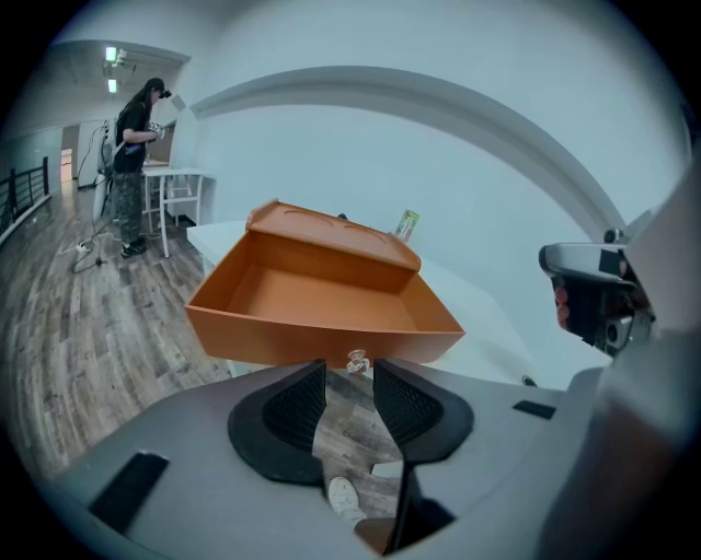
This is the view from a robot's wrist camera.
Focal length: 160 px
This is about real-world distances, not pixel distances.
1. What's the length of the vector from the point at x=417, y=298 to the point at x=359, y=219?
0.712 m
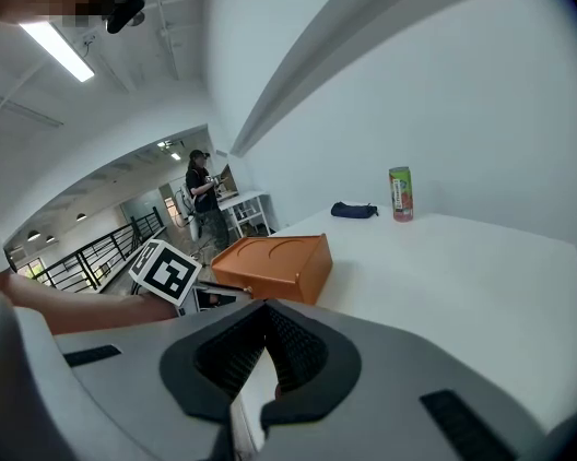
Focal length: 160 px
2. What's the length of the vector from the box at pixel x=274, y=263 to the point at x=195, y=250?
3.171 m
